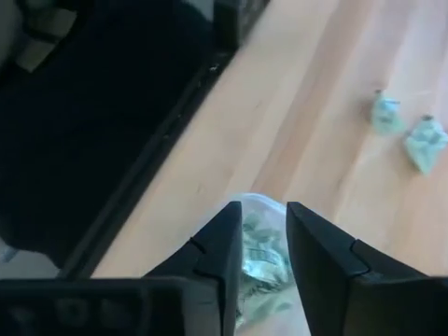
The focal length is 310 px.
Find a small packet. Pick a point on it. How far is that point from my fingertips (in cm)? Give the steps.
Where the fingertips would meet: pixel (271, 218), depth ≈ 10.9 cm
Small packet: pixel (427, 140), depth ≈ 26.7 cm
Forward = object depth - fingertip depth = 26.7 - 10.9 = 15.8 cm
Right of the fingertips ≈ 15.3 cm
Down from the fingertips ≈ -4.1 cm
Straight-line distance = √(forward² + right² + down²) = √(15.8² + 15.3² + (-4.1)²) = 22.4 cm
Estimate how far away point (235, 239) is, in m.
0.078
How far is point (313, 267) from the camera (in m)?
0.082
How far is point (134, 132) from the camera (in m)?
0.426
